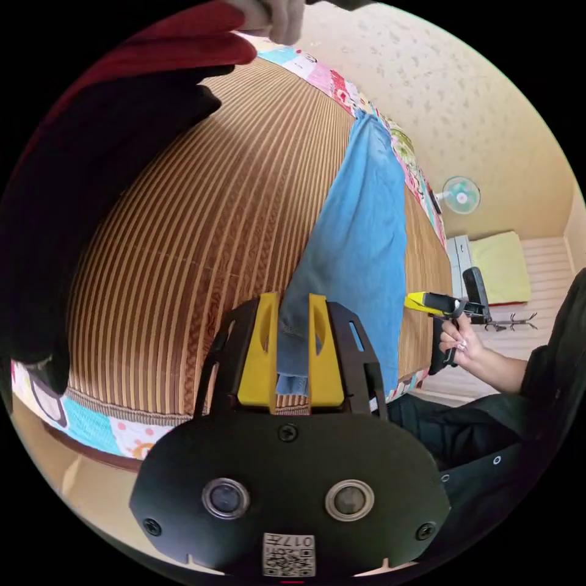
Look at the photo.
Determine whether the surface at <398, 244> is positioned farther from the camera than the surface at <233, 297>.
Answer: yes
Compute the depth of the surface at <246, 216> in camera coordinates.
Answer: About 17.0 cm from the camera.
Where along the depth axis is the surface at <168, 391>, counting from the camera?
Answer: Looks like 11.5 cm.
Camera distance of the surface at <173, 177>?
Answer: About 12.0 cm from the camera.
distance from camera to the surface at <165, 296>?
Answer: Roughly 12.2 cm from the viewpoint.
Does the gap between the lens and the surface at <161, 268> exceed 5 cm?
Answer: yes
